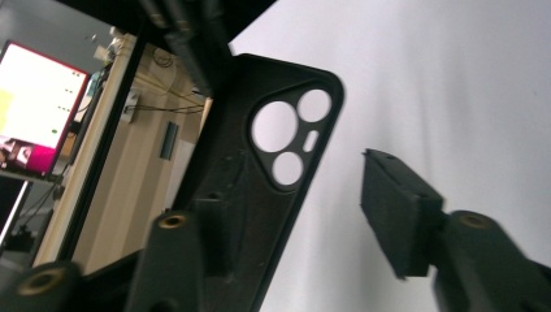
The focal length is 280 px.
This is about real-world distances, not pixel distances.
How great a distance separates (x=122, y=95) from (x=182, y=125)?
0.522 metres

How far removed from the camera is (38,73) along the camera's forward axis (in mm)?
1450

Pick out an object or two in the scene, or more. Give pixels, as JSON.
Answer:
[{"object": "case", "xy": [241, 195]}]

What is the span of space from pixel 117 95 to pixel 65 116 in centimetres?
66.8

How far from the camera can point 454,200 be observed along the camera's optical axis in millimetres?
180

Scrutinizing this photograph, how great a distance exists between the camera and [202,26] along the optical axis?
0.140 m

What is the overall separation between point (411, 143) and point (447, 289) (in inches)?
6.62

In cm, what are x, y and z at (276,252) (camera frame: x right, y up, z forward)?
(0.0, -4.8, 14.0)

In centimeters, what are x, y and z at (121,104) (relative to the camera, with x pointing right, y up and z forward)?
(-61.1, 20.0, 110.6)

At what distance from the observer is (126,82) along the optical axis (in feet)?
3.725

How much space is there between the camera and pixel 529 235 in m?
0.148

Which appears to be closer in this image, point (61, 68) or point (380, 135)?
point (380, 135)

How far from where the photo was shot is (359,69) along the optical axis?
28.0 cm

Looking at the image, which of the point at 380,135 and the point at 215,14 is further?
the point at 380,135

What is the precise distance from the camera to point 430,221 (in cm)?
7.1

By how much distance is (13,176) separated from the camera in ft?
4.523

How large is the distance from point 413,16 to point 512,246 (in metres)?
0.246

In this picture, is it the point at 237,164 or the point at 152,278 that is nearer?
the point at 152,278
